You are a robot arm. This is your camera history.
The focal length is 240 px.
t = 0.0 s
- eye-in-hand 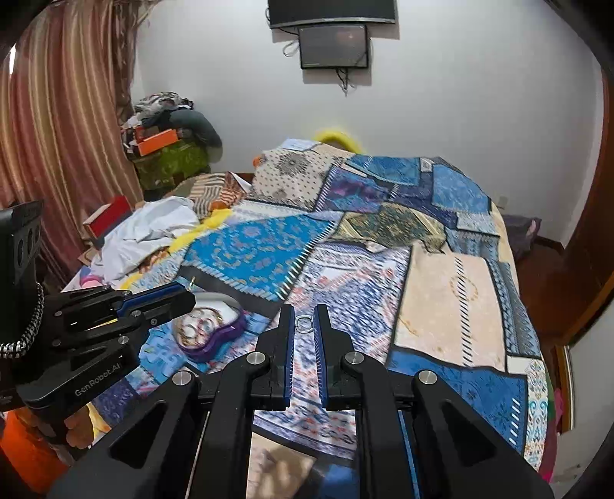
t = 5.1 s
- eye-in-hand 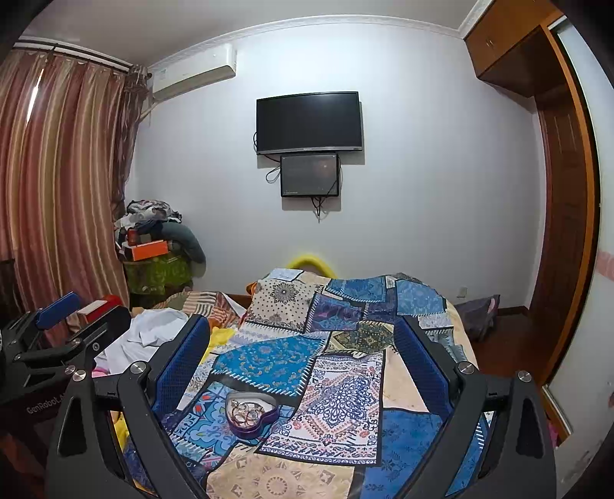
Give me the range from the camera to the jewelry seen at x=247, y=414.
The camera is separated from the jewelry seen at x=247, y=414 by 346 mm.

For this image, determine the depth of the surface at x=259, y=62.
The photo places the surface at x=259, y=62 at a depth of 1428 mm.

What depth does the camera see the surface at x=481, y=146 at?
In this image, the depth of the surface at x=481, y=146 is roughly 1262 mm.

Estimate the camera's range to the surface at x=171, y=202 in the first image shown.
The z-distance from the camera to the surface at x=171, y=202 in the first image shown is 948 mm.

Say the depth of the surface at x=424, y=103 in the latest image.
The surface at x=424, y=103 in the latest image appears at a camera distance of 1294 mm.

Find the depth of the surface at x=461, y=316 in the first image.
The estimated depth of the surface at x=461, y=316 in the first image from the camera is 262 mm.

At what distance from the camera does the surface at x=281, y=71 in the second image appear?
Relative to the camera, the surface at x=281, y=71 in the second image sits at a depth of 1426 mm.

